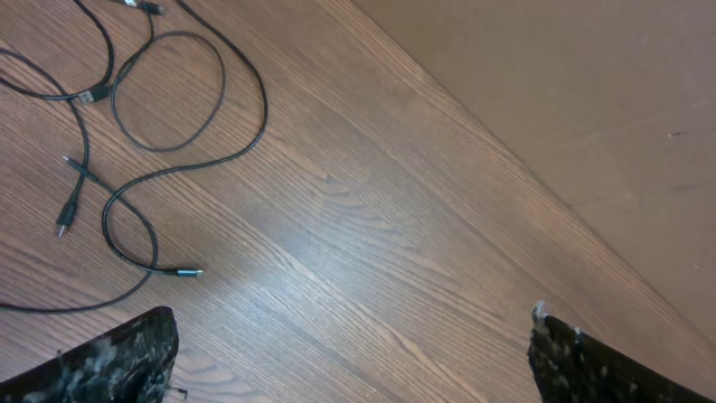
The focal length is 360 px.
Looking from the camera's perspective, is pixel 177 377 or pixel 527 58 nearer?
pixel 177 377

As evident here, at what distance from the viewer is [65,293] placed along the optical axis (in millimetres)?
403

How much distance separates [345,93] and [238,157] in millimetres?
189

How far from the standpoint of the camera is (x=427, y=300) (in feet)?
1.832

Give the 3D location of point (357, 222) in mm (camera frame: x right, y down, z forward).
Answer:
(-3, 29, 536)

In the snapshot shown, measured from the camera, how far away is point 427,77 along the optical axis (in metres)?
0.616

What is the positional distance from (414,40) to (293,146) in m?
0.264

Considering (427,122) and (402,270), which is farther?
(427,122)

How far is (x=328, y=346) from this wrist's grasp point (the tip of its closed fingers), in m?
0.435

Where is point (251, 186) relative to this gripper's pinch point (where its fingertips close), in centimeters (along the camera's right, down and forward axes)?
(-14.5, -5.5, 39.4)

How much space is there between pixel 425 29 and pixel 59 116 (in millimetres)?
500

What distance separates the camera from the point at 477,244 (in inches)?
23.78

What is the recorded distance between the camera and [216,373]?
44.5 cm

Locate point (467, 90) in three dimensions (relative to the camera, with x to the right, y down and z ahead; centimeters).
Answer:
(17.9, -18.6, 60.2)

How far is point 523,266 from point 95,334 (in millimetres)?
627

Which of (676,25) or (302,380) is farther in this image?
(302,380)

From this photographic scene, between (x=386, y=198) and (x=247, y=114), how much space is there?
23.4cm

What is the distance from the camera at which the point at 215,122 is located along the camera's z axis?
19.08 inches

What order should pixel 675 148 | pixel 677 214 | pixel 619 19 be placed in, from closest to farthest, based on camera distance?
pixel 619 19, pixel 675 148, pixel 677 214

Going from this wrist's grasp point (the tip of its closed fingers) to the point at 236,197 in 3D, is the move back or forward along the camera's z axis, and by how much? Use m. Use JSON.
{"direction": "forward", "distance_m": 0.386}

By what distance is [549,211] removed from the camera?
2.204 feet

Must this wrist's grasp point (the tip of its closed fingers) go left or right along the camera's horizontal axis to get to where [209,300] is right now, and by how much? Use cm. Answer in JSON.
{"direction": "left", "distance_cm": 18.6}

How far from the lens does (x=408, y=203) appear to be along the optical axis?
0.570m

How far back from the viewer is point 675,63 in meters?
0.400

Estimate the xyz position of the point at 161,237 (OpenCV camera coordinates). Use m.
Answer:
(-0.242, 0.044, 0.444)

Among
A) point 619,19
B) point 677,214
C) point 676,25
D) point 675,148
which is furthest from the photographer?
point 677,214
